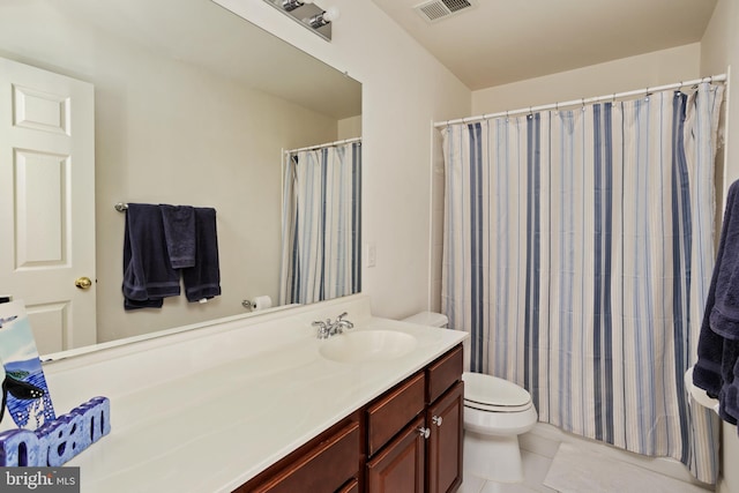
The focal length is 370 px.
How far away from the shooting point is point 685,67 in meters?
2.31

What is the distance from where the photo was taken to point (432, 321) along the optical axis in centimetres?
215

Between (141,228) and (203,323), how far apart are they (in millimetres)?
354

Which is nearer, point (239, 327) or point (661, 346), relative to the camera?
point (239, 327)

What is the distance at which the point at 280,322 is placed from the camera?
1399 mm

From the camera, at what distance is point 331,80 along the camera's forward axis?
1690 mm

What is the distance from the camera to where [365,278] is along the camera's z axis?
1907 millimetres

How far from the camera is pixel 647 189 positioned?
189cm

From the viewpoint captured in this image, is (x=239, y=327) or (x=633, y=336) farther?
(x=633, y=336)

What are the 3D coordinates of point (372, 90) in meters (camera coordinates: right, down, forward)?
(0.02, -0.81, 1.92)

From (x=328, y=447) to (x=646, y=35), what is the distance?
2.76 m

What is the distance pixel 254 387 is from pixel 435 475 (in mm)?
831

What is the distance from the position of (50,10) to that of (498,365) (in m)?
2.51

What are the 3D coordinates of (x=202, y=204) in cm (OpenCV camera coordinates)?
(-55, -14, 122)

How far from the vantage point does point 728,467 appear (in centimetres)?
164

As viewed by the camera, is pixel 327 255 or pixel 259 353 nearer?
pixel 259 353

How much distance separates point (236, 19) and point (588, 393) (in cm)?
247

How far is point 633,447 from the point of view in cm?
195

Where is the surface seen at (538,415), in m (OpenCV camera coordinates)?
(1.02, 1.01, 2.21)

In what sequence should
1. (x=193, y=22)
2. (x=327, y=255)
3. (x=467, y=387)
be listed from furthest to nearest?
(x=467, y=387) → (x=327, y=255) → (x=193, y=22)

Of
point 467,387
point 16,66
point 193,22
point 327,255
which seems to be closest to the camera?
point 16,66

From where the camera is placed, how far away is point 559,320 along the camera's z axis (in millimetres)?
2129

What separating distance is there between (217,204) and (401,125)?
1265 mm
